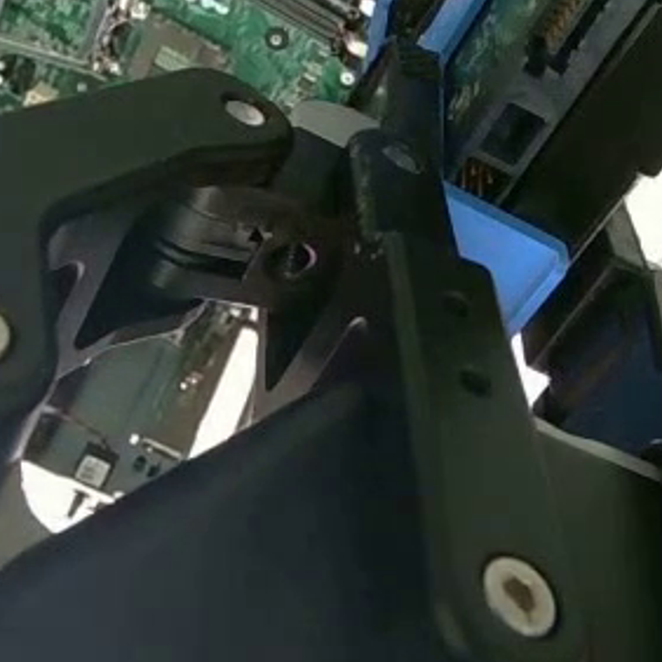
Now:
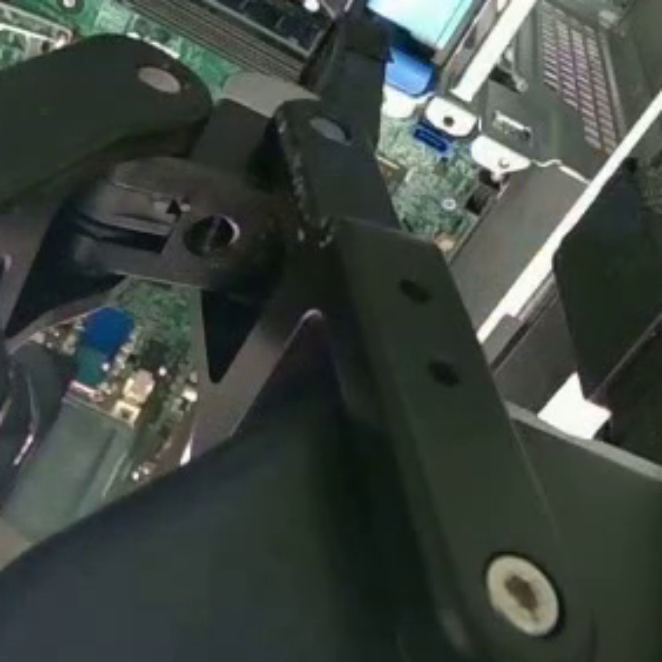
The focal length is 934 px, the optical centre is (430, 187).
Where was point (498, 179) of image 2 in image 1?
hidden
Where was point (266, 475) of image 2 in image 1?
on the gripper
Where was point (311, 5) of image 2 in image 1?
out of view
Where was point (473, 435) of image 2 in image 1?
on the gripper
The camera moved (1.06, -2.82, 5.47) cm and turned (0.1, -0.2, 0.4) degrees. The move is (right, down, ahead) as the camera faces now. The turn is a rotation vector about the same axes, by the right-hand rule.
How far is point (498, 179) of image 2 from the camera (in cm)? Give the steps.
Same point in image 1: hidden, so can't triangulate
Estimated depth ≈ 39.3 cm
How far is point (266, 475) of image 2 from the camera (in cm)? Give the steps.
Same point in image 1: it moves with the camera, so can't triangulate
Estimated depth ≈ 7.3 cm
